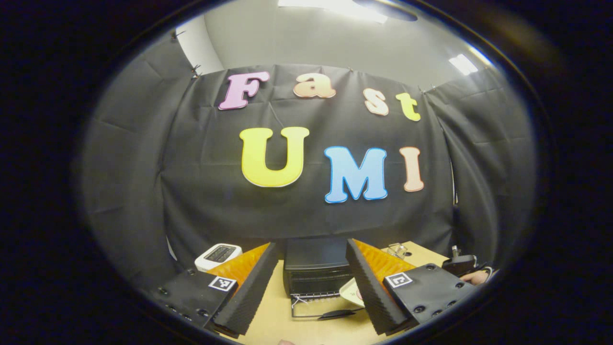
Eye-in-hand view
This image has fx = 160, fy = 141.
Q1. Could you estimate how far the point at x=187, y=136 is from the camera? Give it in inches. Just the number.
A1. 25.5

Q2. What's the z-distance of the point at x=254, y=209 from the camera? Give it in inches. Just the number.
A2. 27.2

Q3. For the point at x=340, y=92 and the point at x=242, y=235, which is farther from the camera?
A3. point at x=340, y=92

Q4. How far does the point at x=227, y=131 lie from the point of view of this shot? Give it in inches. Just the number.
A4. 27.8

